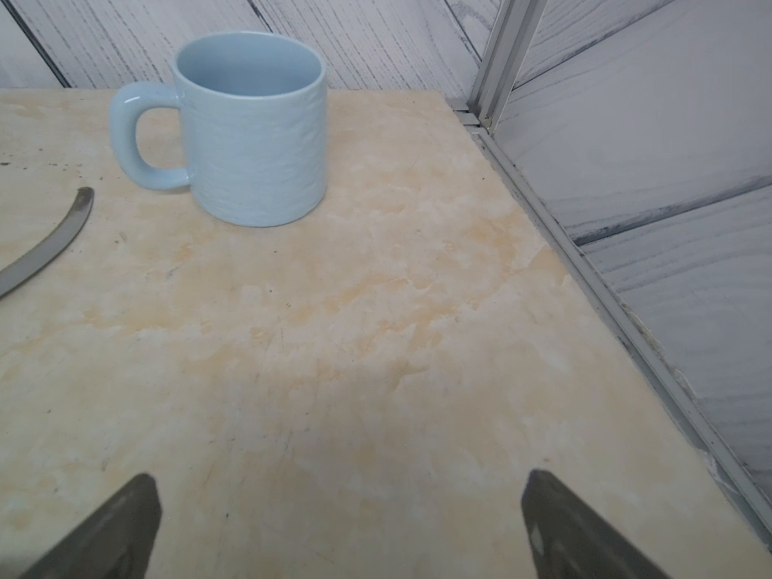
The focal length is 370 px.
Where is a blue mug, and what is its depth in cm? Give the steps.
Position in the image: (256, 127)
Opposite edges: (110, 129), (326, 129)
Size in pixels = 326 − 110 = 216 px
Physical size ≈ 11.8 cm
Distance = focal length × physical size ÷ size in pixels = 370 × 11.8 ÷ 216 = 20.2 cm
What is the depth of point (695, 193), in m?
0.259
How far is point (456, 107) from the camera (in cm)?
42.5
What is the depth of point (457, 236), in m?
0.265
